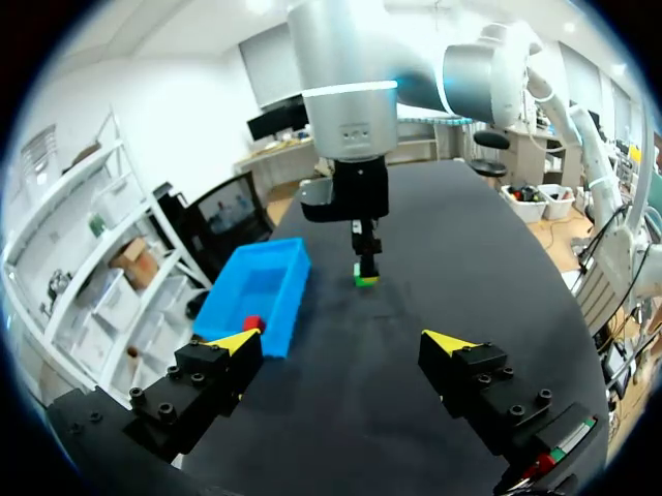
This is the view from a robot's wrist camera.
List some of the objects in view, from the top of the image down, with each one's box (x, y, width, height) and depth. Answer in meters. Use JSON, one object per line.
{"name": "black computer monitor", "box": [247, 106, 45, 35], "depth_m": 2.484}
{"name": "black office chair", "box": [468, 130, 42, 49], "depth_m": 1.213}
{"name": "black office chair", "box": [157, 172, 117, 109], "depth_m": 1.117}
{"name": "blue plastic bin", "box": [193, 238, 117, 120], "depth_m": 0.459}
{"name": "clear plastic bin", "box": [152, 275, 49, 51], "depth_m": 1.202}
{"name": "red cube", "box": [243, 315, 23, 19], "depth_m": 0.337}

